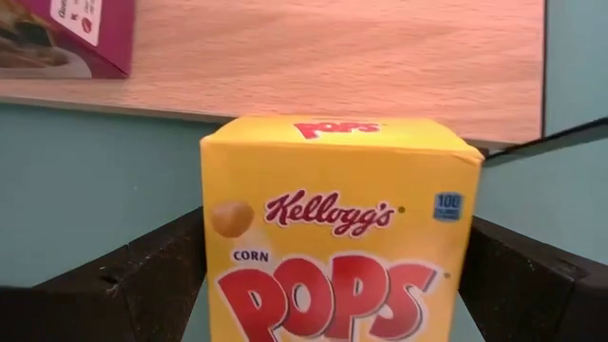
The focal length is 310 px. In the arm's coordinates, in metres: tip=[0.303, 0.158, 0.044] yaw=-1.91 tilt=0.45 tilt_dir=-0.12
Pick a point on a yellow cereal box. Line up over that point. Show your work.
Yellow cereal box: pixel (338, 237)
Where the gripper would land: (334, 225)
Error right in the image ≈ 0.002 m
Error up in the image ≈ -0.002 m
Image right, in the arm's axes = (cos(yaw), sin(yaw)) = (cos(-1.91), sin(-1.91)) = (-0.333, -0.943)
Image up, in the arm's axes = (-sin(yaw), cos(yaw)) = (0.943, -0.333)
Move = error right · image right + error up · image up = 0.002 · (-0.333, -0.943) + (-0.002) · (0.943, -0.333) = (-0.003, -0.001) m
Target = tip + move = (0.303, 0.158) + (-0.003, -0.001) = (0.300, 0.157) m
Distance to move = √((-0.003)² + (-0.001)²) = 0.003 m
Lined up to begin with (within 0.02 m)? 0.003 < 0.02, so yes
